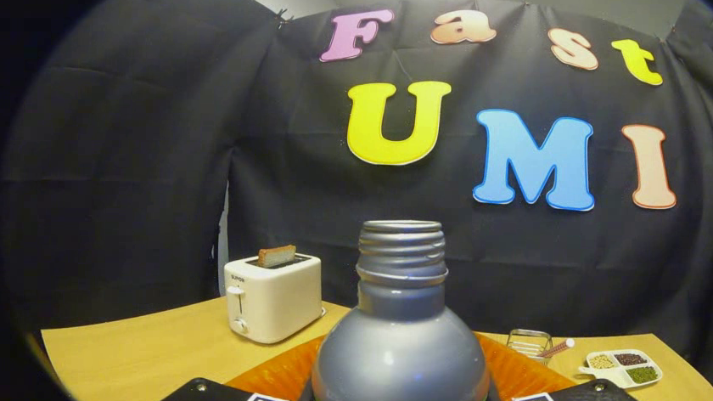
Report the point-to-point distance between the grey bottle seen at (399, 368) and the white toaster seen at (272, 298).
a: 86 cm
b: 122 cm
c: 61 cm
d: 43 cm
d: 43 cm
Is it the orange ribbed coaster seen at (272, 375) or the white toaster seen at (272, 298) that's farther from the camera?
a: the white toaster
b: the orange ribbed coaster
a: the white toaster
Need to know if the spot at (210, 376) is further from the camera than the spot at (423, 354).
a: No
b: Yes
b: Yes
